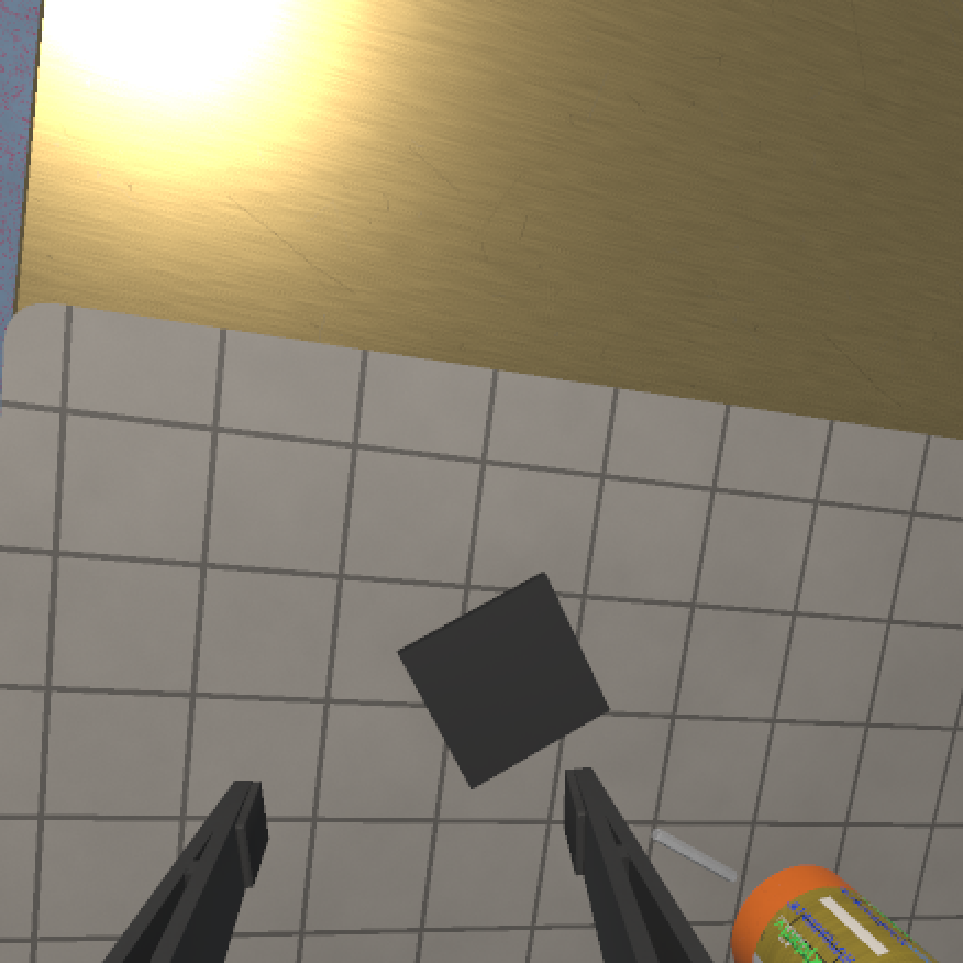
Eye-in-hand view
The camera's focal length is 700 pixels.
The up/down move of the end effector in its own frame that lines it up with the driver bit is 0.106 metres down.
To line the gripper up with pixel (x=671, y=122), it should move 0.090 metres right and 0.174 metres up.
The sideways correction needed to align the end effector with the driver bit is 0.111 metres right.
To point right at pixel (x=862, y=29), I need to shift 0.164 metres right and 0.209 metres up.
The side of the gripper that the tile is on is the right.
